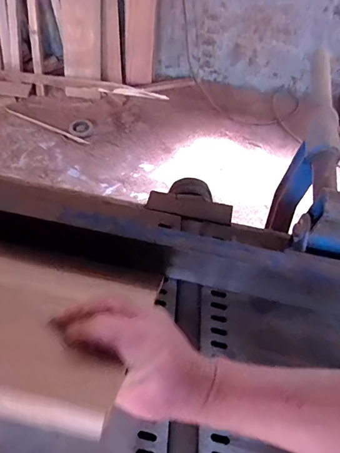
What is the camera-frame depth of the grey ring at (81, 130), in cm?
176.7
